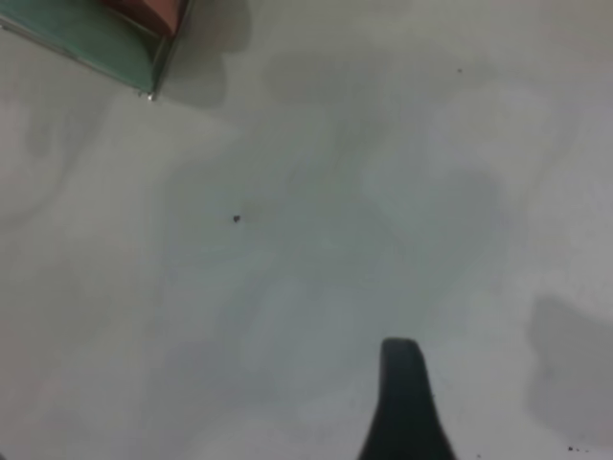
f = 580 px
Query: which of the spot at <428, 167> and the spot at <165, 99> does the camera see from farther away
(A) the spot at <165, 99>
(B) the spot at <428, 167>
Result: (A) the spot at <165, 99>
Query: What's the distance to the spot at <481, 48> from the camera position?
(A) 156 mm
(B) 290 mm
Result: (B) 290 mm
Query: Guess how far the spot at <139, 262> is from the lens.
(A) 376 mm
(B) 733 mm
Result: (A) 376 mm
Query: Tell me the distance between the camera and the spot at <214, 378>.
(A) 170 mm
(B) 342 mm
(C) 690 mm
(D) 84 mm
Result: (B) 342 mm
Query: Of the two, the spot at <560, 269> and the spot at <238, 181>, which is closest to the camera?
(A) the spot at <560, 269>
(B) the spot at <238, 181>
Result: (A) the spot at <560, 269>
